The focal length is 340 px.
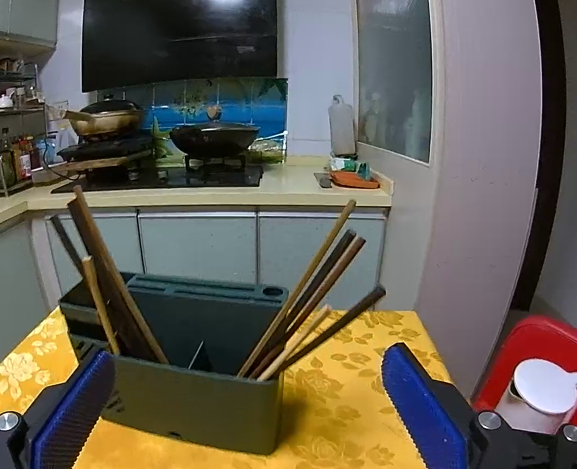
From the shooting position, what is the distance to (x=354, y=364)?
0.445 meters

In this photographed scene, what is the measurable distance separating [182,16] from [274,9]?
368mm

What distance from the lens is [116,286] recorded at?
27.3 centimetres

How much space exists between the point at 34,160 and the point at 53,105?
0.347 metres

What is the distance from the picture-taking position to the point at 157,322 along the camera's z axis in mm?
301

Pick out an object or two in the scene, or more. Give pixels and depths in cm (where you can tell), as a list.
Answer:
- dark green utensil holder [196,404]: 27.7 cm
- white-capped bottle [541,392]

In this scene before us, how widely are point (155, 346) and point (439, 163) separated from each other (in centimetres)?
64.6

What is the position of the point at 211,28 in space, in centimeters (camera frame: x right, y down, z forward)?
(-28.2, -82.6, 116.4)

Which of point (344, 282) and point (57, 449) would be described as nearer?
point (57, 449)

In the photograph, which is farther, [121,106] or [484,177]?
[121,106]

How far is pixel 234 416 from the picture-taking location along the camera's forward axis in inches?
10.92

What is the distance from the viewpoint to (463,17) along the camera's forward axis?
56.8 cm

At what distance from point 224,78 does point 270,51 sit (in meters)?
0.255

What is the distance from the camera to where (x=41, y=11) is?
1025mm

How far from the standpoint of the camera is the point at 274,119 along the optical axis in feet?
4.682

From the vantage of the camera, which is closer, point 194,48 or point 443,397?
point 443,397

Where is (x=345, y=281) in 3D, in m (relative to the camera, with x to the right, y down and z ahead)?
(0.182, 0.144, 1.064)

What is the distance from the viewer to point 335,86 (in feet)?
4.566
